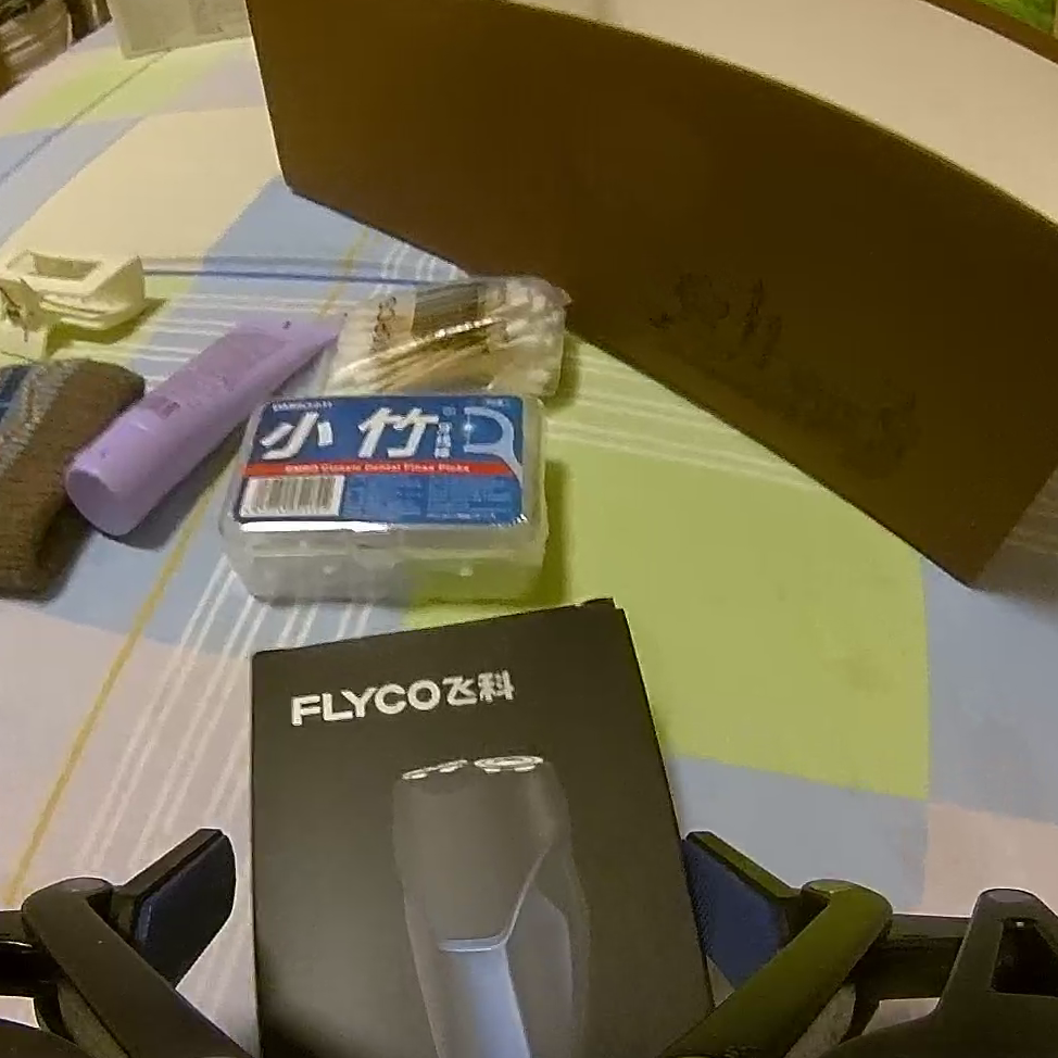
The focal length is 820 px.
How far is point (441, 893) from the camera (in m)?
0.118
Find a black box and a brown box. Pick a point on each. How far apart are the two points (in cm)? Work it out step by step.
Black box: pixel (470, 880), depth ≈ 11.8 cm
Brown box: pixel (803, 184), depth ≈ 16.4 cm
Difference in the image plane ≈ 17.2 cm
Depth difference = 16.4 - 11.8 = 4.6 cm
Straight-line distance = √(difference in the image plane² + depth difference²) = √(17.2² + 4.6²) = 17.8 cm
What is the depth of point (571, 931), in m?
0.115
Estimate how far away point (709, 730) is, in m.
0.198
